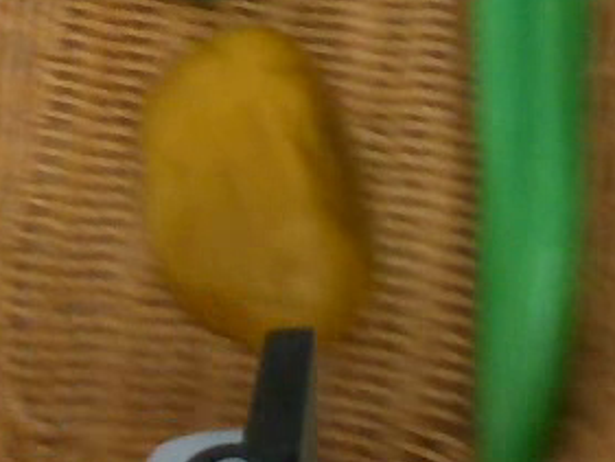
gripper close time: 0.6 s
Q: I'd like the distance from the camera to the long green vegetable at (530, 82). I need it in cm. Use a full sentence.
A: The long green vegetable at (530, 82) is at a depth of 34.2 cm.
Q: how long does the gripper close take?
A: The gripper close time is 0.6 s.
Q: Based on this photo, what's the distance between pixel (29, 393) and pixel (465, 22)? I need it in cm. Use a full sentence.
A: The distance separating pixel (29, 393) and pixel (465, 22) is roughly 16.4 cm.
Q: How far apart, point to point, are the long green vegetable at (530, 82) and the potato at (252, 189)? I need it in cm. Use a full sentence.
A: Measured point to point, the long green vegetable at (530, 82) and the potato at (252, 189) are 7.8 cm apart.
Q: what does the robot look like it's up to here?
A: It looks like the gripper is moving near a yellow-brown item on the wicker, possibly to pick it up or just after placing it.
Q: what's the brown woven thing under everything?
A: A wicker basket or tray
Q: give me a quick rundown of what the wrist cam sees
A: A rounded yellow-brown item, like a potato or mango, lies on a woven wicker surface. A long smooth green item runs along the right side. A dark gripper finger reaches in from the bottom, and the image is a bit blurry.
